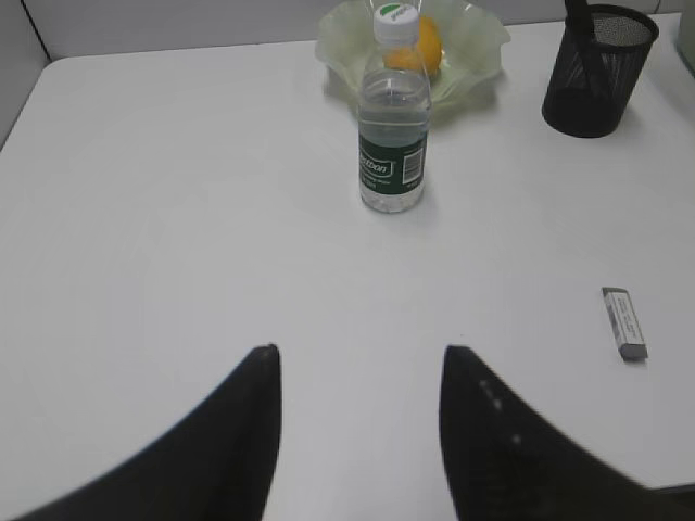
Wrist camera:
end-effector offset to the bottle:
0.031 meters to the right, 0.027 meters up, 0.314 meters forward
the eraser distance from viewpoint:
0.403 meters
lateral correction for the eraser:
right
